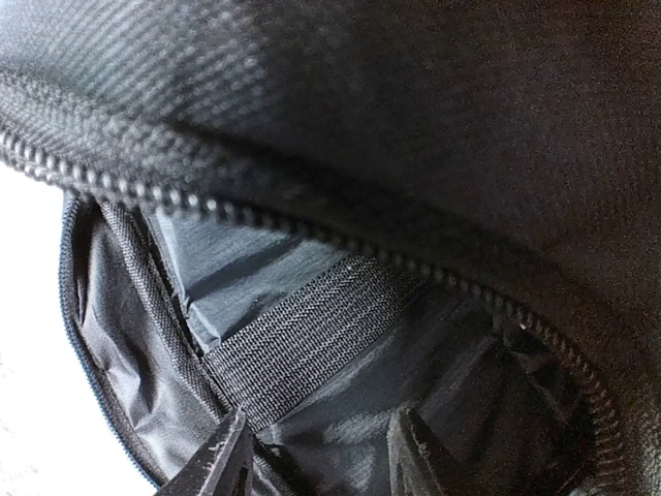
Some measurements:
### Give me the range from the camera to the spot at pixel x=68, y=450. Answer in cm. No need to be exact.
12

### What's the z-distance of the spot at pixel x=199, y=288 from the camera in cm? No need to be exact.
12

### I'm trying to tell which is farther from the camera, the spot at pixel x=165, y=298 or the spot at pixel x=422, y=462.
spot at pixel x=165, y=298

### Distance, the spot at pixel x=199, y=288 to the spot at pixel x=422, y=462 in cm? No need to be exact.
9

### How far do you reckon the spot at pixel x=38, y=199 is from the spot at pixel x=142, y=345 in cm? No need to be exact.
9

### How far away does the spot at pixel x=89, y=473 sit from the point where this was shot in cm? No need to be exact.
12

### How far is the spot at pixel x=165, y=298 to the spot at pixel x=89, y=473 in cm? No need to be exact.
10

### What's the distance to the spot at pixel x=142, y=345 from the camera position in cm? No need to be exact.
13

